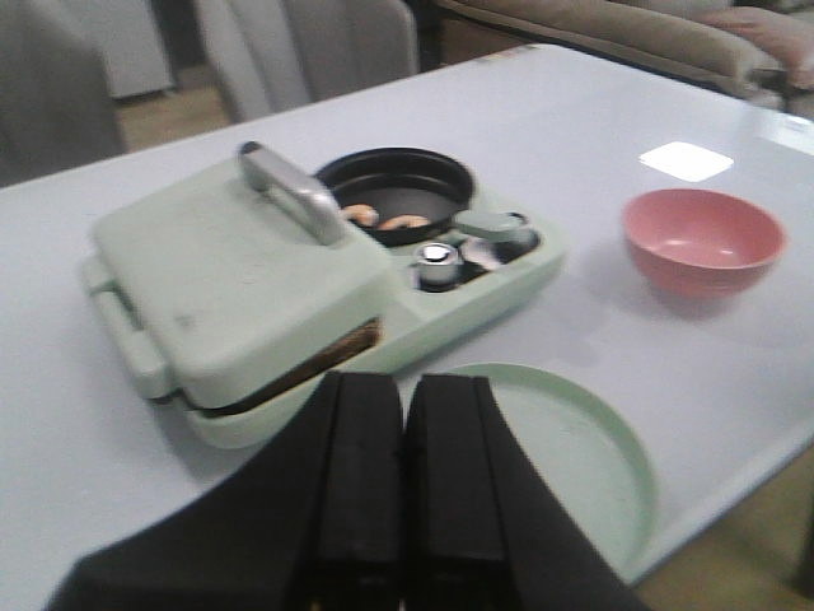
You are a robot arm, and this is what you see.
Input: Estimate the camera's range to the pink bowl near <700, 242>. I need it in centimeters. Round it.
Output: 60 cm, roughly.
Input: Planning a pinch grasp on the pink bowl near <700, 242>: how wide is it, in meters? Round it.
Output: About 0.13 m across.
